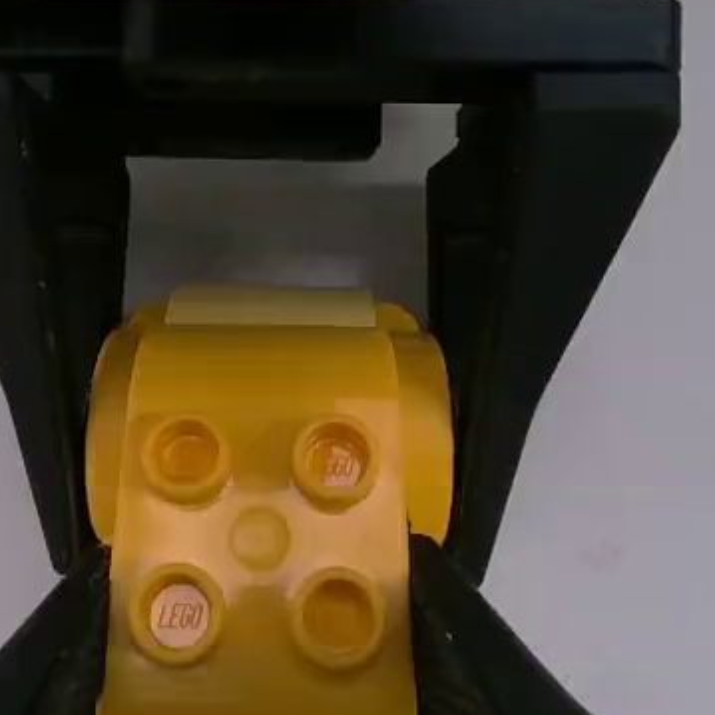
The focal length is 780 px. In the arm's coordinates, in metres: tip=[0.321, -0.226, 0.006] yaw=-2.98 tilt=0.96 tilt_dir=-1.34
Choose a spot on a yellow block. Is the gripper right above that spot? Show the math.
Yellow block: pixel (267, 455)
Spot straight below the gripper: (260, 584)
Error right in the picture ≈ 0.002 m
Error up in the picture ≈ 0.012 m
Picture right, in the arm's axes = (cos(yaw), sin(yaw)) = (cos(-2.98), sin(-2.98)) = (-0.987, -0.161)
Picture up, in the arm's axes = (-sin(yaw), cos(yaw)) = (0.161, -0.987)
Move = error right × picture right + error up × picture up = 0.002 × (-0.987, -0.161) + 0.012 × (0.161, -0.987) = (0.000, -0.012) m
Goal = tip + move = (0.321, -0.226) + (0.000, -0.012) = (0.321, -0.238) m
Distance to move = √(0.000² + (-0.012)²) = 0.012 m
Lined up (within 0.02 m)? 0.012 < 0.02, so yes
